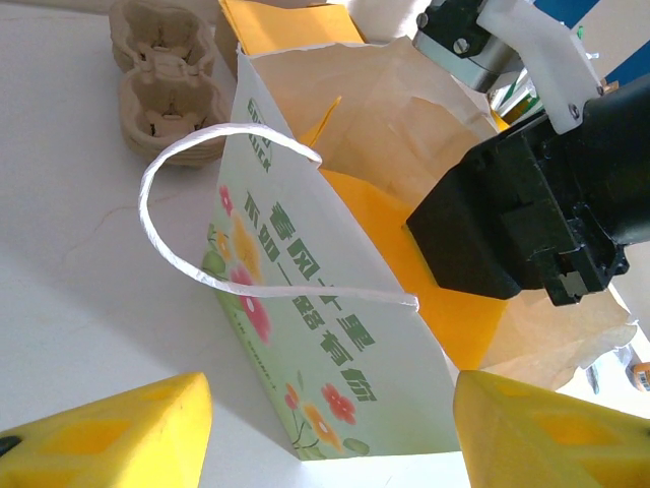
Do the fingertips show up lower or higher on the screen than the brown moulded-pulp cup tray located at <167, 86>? Lower.
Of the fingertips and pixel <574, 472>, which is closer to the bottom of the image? Pixel <574, 472>.
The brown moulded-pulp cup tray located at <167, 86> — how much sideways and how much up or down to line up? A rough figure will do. Left 172 millimeters and up 39 millimeters.
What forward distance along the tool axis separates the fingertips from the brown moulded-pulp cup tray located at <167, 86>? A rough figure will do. 379 millimeters.
